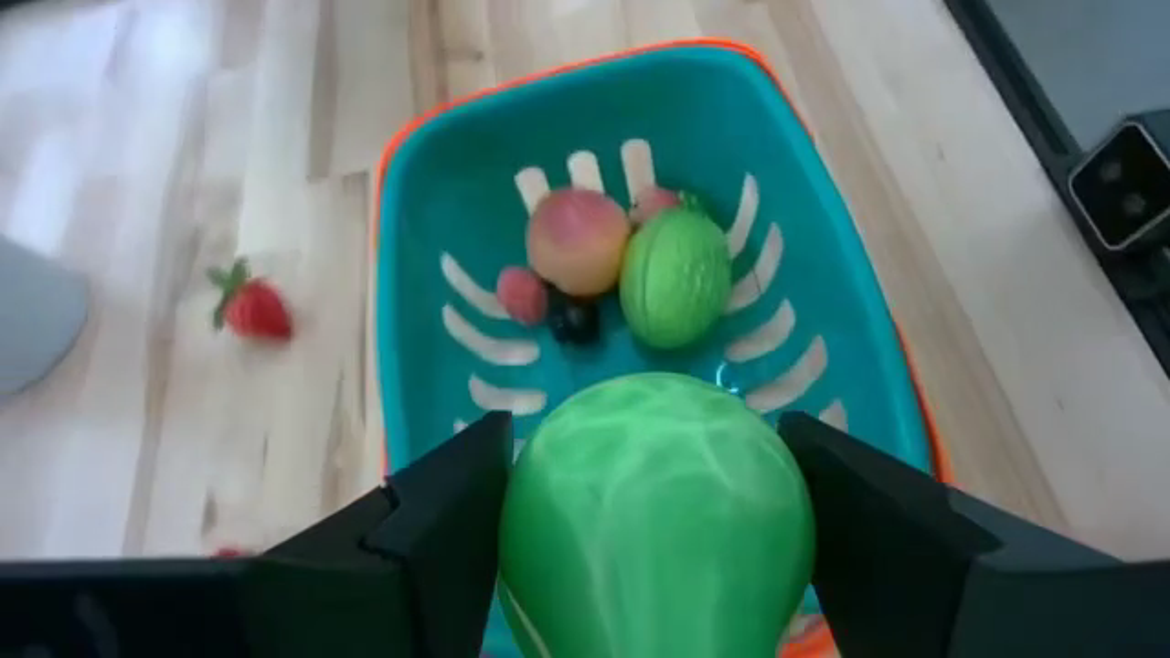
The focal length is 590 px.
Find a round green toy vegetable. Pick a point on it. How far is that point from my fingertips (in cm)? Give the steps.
Where the fingertips would meet: at (645, 439), depth ~ 11.0 cm
Round green toy vegetable: at (655, 521), depth ~ 7.6 cm
Forward = object depth - fingertip depth = 7.6 - 11.0 = -3.4 cm
Right of the fingertips ~ -0.2 cm
Down from the fingertips ~ 0.5 cm
Straight-line distance = sqrt(forward**2 + right**2 + down**2) = sqrt((-3.4)**2 + (-0.2)**2 + 0.5**2) = 3.4 cm
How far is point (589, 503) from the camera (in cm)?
7.9
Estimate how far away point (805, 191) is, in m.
0.225
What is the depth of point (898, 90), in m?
0.376
